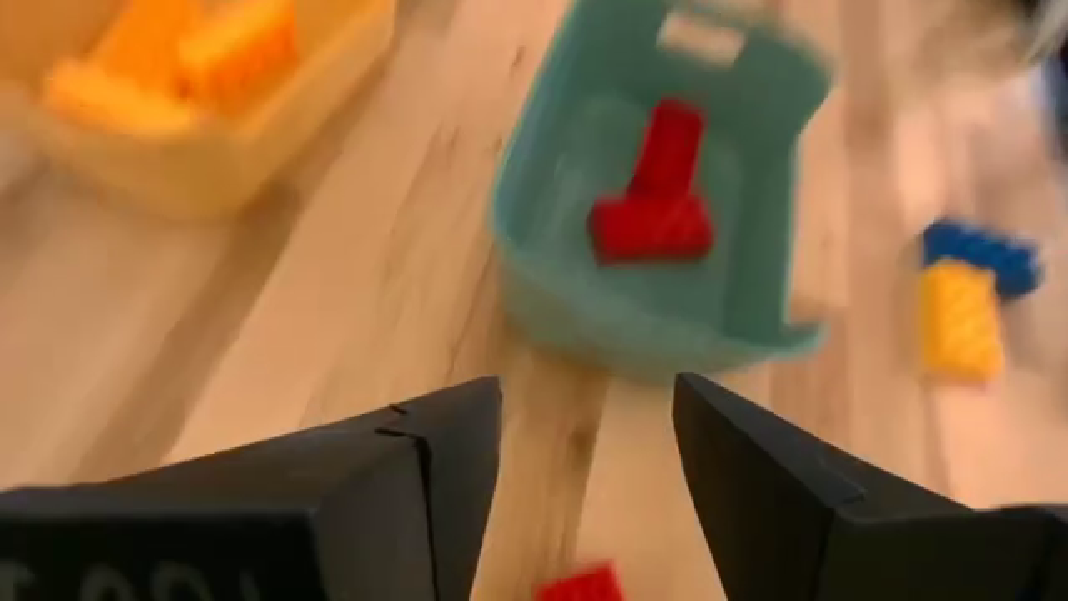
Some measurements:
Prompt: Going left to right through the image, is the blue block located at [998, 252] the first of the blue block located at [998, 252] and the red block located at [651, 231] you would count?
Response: no

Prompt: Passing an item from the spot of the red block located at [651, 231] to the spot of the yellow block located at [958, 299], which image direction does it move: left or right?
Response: right

